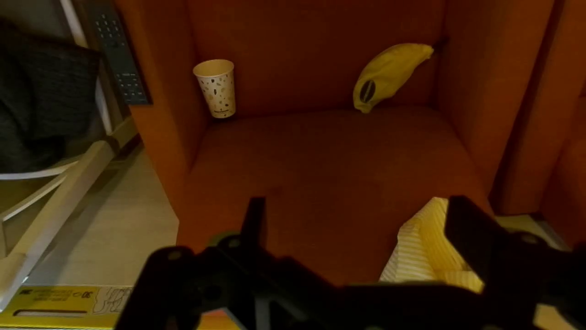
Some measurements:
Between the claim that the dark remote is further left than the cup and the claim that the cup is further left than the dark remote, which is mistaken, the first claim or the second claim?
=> the second claim
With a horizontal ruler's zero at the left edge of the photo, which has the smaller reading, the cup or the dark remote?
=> the dark remote
